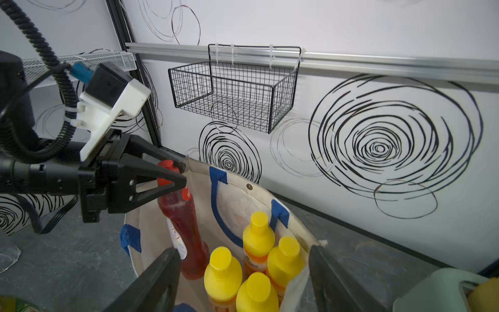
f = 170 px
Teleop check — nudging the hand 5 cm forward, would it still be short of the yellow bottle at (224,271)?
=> yes
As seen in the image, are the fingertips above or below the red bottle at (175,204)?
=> below
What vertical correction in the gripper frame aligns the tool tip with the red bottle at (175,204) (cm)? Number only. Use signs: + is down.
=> 7.4
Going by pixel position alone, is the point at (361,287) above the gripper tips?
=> no
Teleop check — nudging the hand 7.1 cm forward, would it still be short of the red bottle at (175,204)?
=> yes
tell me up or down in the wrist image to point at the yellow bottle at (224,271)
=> down
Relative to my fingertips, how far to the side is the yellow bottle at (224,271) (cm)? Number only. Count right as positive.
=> -2.5
